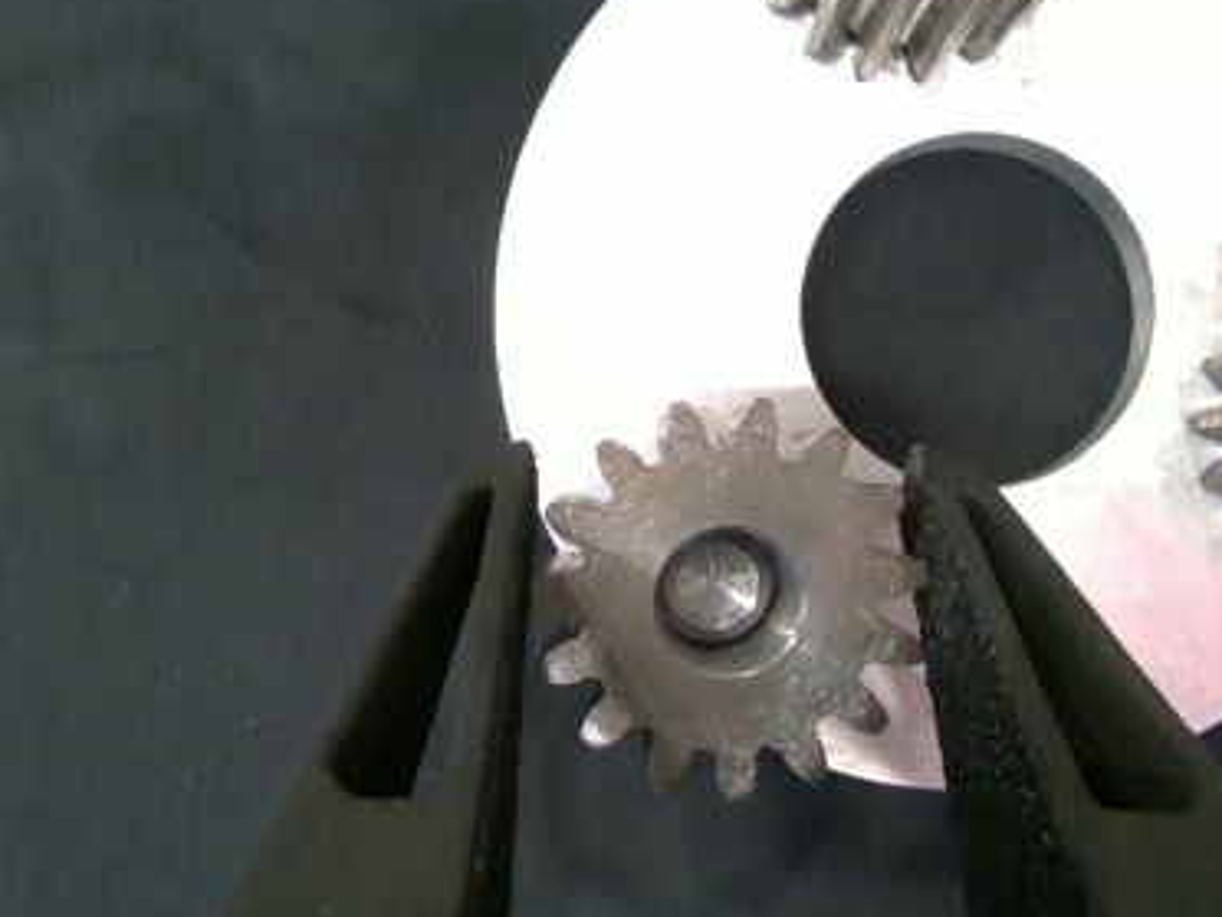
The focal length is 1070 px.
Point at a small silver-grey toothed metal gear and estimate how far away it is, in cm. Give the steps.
Location: (734, 580)
Endpoints: (730, 793), (738, 425)
Size in the image = √((738 - 730)² + (793 - 425)²) = 368 px
Actual size ≈ 3.9 cm
Depth = focal length × actual size / size in the image = 1070 × 3.9 / 368 = 11.3 cm
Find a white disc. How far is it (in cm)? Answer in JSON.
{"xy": [1194, 87], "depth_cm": 14.6}
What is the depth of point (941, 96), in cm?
14.6
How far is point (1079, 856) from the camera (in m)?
0.074
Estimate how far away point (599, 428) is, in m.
0.148
